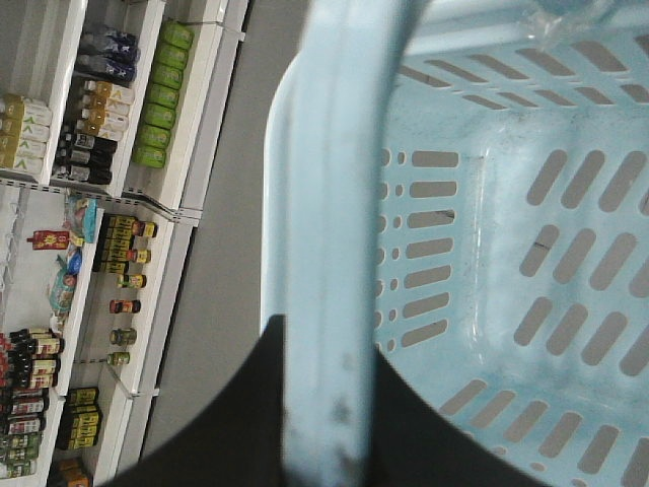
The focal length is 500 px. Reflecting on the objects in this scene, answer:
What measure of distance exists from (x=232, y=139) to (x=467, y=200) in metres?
2.101

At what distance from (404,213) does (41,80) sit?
2.363m

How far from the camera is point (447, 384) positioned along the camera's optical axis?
30.0cm

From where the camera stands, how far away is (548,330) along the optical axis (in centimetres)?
29.5

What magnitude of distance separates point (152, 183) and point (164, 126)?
30.7 cm

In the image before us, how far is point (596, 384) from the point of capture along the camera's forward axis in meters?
0.277

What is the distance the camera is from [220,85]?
2334mm

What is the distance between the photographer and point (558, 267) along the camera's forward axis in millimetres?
291

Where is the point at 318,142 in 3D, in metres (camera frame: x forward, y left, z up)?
(0.084, -0.001, 0.013)

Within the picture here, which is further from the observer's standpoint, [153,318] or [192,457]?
[153,318]

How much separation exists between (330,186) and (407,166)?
22.3 cm

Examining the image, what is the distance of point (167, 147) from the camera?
2448mm

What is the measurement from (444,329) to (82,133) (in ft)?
7.149

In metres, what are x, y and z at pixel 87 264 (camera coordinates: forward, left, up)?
(2.240, 1.007, -0.186)

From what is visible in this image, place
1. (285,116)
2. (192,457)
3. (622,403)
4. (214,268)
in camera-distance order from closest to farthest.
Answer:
(192,457), (285,116), (622,403), (214,268)

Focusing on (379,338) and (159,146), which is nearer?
(379,338)

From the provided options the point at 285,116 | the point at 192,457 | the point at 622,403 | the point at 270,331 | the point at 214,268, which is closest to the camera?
the point at 192,457

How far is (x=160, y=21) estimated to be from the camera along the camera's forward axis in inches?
85.11

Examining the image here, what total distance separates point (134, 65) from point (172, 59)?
21.1cm

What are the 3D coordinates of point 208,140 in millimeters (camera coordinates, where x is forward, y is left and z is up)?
(2366, 501, 385)

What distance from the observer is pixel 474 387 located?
0.300 metres

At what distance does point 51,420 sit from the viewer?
2.335 meters

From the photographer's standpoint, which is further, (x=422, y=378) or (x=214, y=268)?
(x=214, y=268)
